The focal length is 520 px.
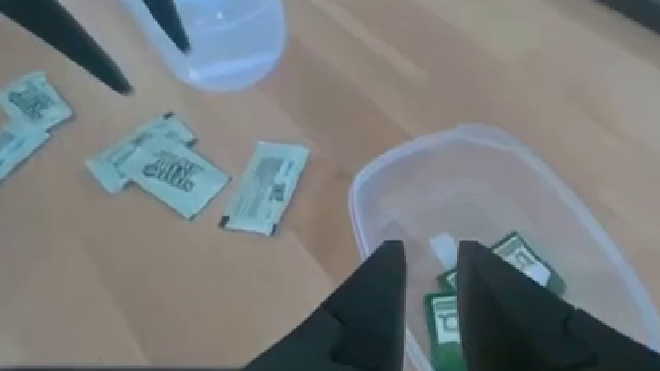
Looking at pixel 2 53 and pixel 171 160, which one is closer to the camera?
pixel 171 160

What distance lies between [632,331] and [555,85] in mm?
174

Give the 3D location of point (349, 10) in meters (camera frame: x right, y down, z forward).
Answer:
(0.016, -0.137, 0.408)

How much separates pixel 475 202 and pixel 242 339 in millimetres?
144

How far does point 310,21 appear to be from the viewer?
0.404m

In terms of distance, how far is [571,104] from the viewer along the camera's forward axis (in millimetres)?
323

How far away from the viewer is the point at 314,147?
1.077 feet

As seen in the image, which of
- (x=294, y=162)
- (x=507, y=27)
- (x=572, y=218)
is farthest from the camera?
(x=507, y=27)

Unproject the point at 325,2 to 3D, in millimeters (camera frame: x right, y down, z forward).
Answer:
(-3, -146, 417)

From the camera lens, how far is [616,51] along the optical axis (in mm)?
346

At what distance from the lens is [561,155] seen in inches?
11.84

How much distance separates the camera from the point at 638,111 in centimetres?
31.2

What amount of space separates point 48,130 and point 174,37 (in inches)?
7.78

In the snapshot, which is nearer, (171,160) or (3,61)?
(171,160)

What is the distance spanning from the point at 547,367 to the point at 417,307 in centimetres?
20.1

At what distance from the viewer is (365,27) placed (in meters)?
0.392

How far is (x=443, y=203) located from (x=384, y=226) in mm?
36

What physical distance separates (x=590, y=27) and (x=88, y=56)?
12.99 inches

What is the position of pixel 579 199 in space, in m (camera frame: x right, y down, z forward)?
(0.141, 0.008, 0.282)

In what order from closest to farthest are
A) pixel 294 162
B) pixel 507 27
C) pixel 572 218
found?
pixel 572 218 < pixel 294 162 < pixel 507 27

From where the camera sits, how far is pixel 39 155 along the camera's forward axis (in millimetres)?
352

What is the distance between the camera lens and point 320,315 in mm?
73

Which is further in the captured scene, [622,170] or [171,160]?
[171,160]
